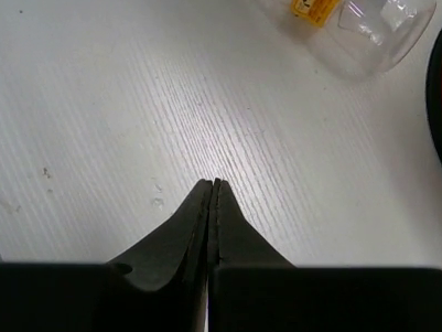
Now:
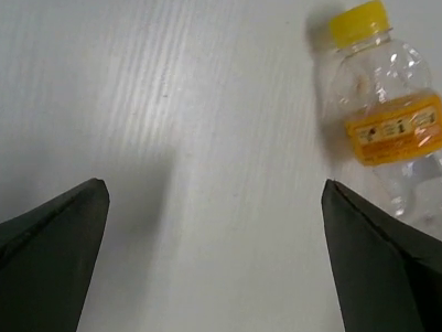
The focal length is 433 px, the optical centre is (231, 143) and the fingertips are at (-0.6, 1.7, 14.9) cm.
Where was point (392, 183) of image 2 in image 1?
[360, 26]
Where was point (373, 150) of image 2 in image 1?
[315, 11]
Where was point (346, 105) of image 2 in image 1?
out of view
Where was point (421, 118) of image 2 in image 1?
out of view
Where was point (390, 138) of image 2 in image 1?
out of view
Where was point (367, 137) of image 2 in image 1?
[305, 5]
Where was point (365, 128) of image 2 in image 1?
[299, 0]
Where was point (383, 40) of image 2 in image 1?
out of view
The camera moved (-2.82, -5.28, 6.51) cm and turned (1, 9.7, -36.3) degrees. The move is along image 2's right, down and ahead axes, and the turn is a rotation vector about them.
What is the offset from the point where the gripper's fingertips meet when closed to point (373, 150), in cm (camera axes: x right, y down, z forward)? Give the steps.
In image 1: (315, 11)
Lens distortion: small
Corrected for the turn = (315, 11) rotated by (-1, -9.7, 36.3) degrees = (302, 73)
Disparity in y = 73 - 150 = -77 px
Pixels from centre = 73 - 143 = -70 px
Depth = (focal length * move down - pixels from centre * move ahead) / disparity = (433 * (-5.28) - (-70) * 6.51) / (-77) = (-2286.24 - (-455.7)) / (-77) = -1830.54 / (-77) = 23.8 cm
Right of the camera = (x - centre x) * depth / focal length = (373 - 231) * 23.8 / 433 = 7.8 cm
Down from the camera = (y - centre y) * depth / focal length = (150 - 143) * 23.8 / 433 = 0.4 cm
From the fingertips = (right, down, depth) - fingertips = (7.8, 0.4, 23.8) - (-0.6, 1.7, 14.9) = (8.4, -1.3, 8.9) cm
Is that point where the fingertips would close? no
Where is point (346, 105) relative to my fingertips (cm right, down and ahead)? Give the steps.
In image 1: out of view, so can't triangulate
Depth by eye: about 25.4 cm
Right of the camera = (x - centre x) * depth / focal length = (346 - 231) * 25.4 / 433 = 6.7 cm
Down from the camera = (y - centre y) * depth / focal length = (105 - 143) * 25.4 / 433 = -2.2 cm
From the fingertips = (right, down, depth) - fingertips = (6.7, -2.2, 25.4) - (-0.6, 1.7, 14.9) = (7.3, -3.9, 10.5) cm
Is that point where the fingertips would close? no
